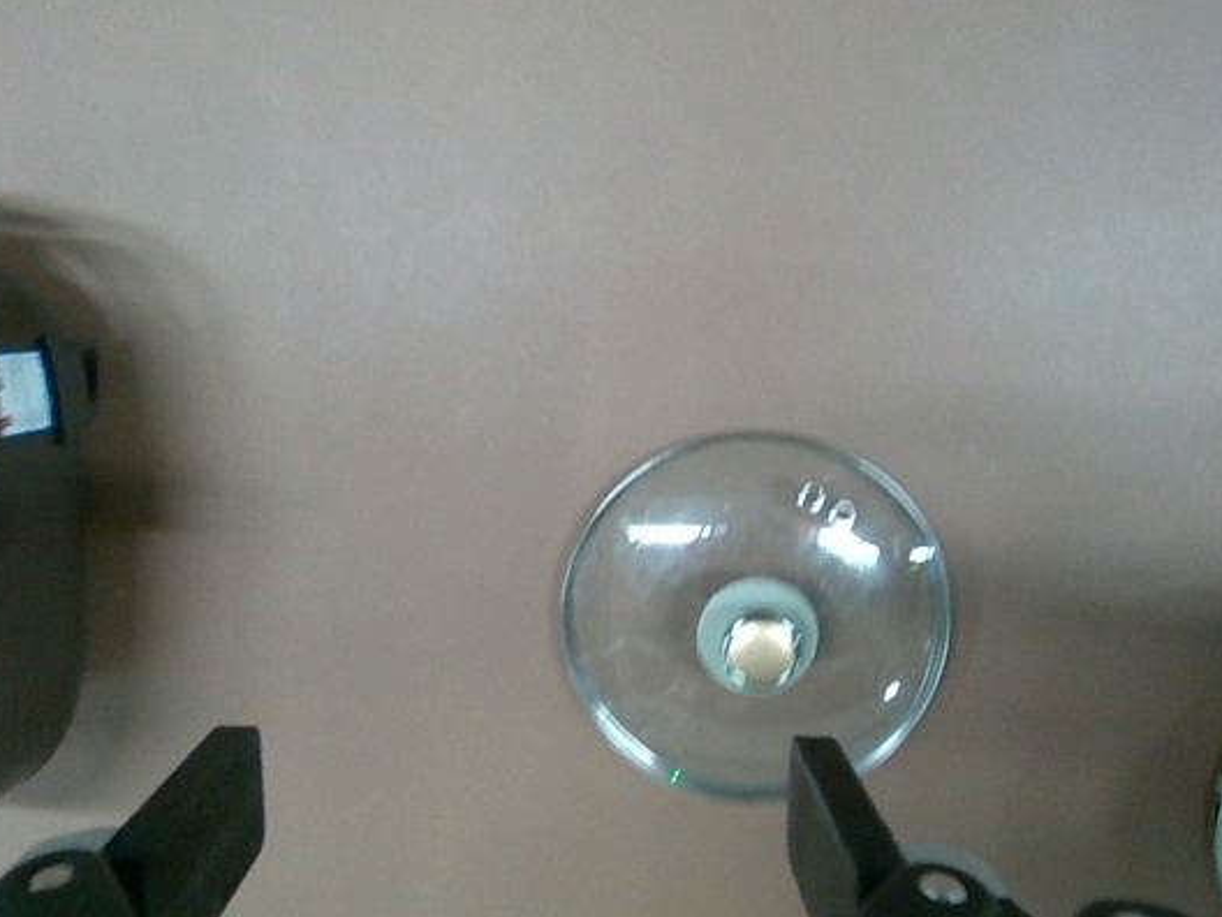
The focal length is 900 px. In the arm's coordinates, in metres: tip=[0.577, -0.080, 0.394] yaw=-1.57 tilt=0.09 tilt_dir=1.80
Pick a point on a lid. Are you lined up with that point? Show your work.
Lid: pixel (755, 607)
Spot straight below the gripper: (627, 475)
Error right in the image ≈ 0.076 m
Error up in the image ≈ -0.071 m
Image right, in the arm's axes = (cos(yaw), sin(yaw)) = (cos(-1.57), sin(-1.57)) = (0.001, -1.000)
Image up, in the arm's axes = (-sin(yaw), cos(yaw)) = (1.000, 0.001)
Move = error right × image right + error up × image up = 0.076 × (0.001, -1.000) + (-0.071) × (1.000, 0.001) = (-0.071, -0.076) m
New position = tip + move = (0.577, -0.080) + (-0.071, -0.076) = (0.506, -0.156) m
Length of the move = √((-0.071)² + (-0.076)²) = 0.104 m
Lined up (within 0.02 m)? 0.104 ≥ 0.02, so no
